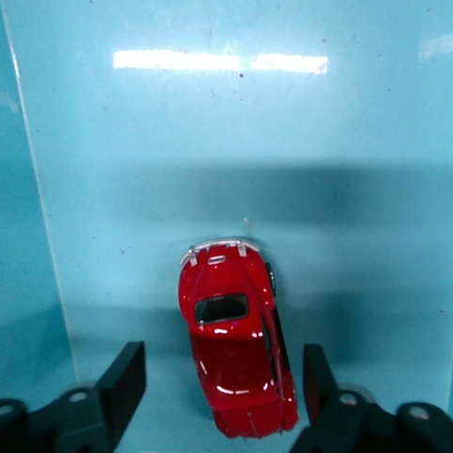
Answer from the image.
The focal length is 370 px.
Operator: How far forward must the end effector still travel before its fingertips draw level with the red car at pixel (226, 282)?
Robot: In the pointing direction, the distance still to close between the jaws and the red car at pixel (226, 282) is 0.6 cm.
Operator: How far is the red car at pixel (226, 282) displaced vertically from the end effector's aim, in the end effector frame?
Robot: Aligning the fingers with the red car at pixel (226, 282), as seen in the wrist camera, takes a vertical move of 3.4 cm up.
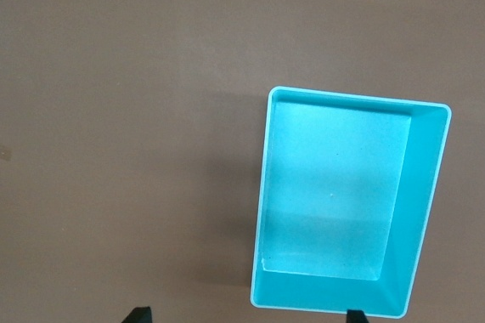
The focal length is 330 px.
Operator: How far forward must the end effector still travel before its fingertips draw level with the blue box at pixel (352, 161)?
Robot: In the pointing direction, the distance still to close between the jaws and the blue box at pixel (352, 161) is 39.1 cm.
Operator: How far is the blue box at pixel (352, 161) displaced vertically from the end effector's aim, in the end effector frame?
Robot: Aligning the fingers with the blue box at pixel (352, 161), as seen in the wrist camera, takes a vertical move of 7.7 cm up.
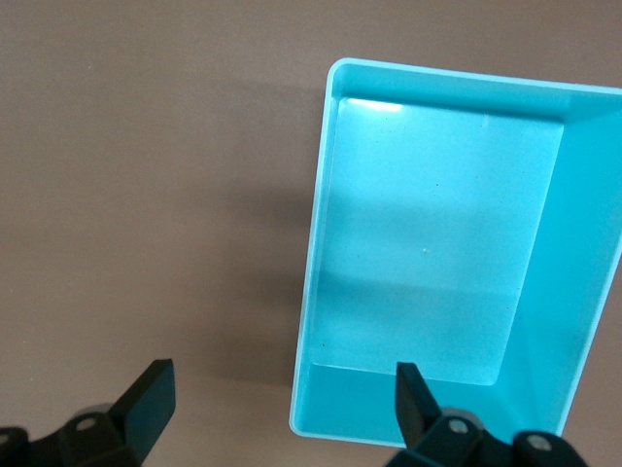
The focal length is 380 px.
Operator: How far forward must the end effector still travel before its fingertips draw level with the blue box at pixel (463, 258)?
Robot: In the pointing direction, the distance still to close between the jaws and the blue box at pixel (463, 258) is 23.4 cm.
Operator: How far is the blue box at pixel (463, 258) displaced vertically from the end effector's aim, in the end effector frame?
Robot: Aligning the fingers with the blue box at pixel (463, 258), as seen in the wrist camera, takes a vertical move of 0.8 cm up.
